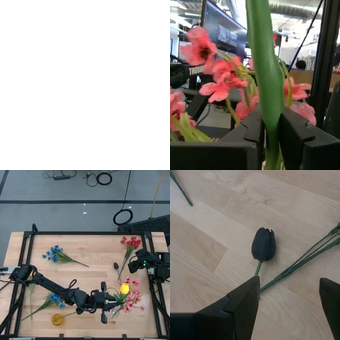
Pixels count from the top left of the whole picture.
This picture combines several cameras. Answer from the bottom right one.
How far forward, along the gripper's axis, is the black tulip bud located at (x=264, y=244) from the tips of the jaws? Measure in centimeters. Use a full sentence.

Ignoring sideways offset, the black tulip bud located at (x=264, y=244) is ahead of the fingertips along the tool axis by 10.0 centimeters.

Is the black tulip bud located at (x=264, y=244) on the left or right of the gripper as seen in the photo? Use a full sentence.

Compared with the jaws, the black tulip bud located at (x=264, y=244) is off to the left.

